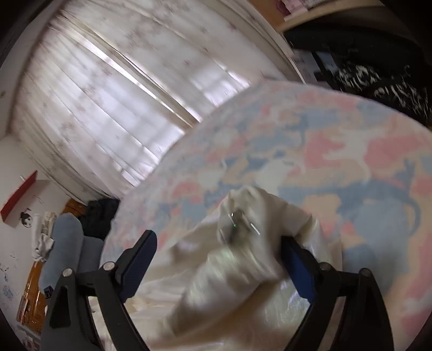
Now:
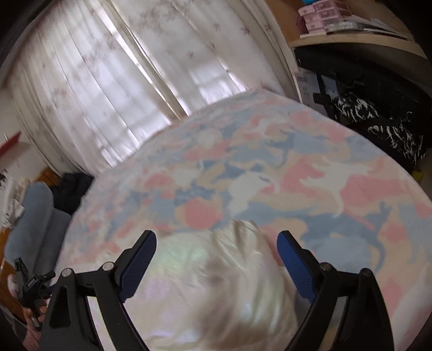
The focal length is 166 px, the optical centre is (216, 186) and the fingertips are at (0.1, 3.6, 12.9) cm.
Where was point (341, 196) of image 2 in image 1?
[365, 161]
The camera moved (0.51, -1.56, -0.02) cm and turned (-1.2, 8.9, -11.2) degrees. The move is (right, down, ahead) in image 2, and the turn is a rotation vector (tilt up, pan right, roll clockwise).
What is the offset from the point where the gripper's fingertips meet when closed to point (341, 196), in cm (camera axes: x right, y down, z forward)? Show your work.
In image 1: (365, 161)
Lens distortion: too large to triangulate
Estimated depth ≈ 22.3 cm
Right of the camera ≈ 21.2 cm
Down from the camera ≈ 1.7 cm
Offset = (right, down, depth) − fingertips = (21.2, 1.7, 22.3) − (0.1, 3.6, 12.9) = (21.1, -1.9, 9.4) cm
If I closed now, would that point be between the fingertips? no
